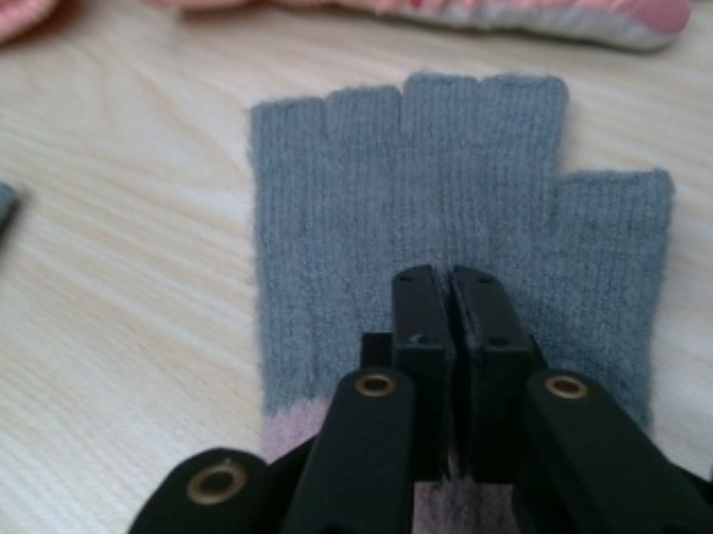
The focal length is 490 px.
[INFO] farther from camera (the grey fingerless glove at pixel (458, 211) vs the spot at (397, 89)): The spot at (397, 89).
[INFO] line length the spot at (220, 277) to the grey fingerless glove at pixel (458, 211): 3 inches.
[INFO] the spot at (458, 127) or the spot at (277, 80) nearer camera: The spot at (458, 127).
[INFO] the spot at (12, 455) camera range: 5 inches.
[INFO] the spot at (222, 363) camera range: 5 inches.
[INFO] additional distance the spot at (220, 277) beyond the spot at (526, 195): 1 inch.
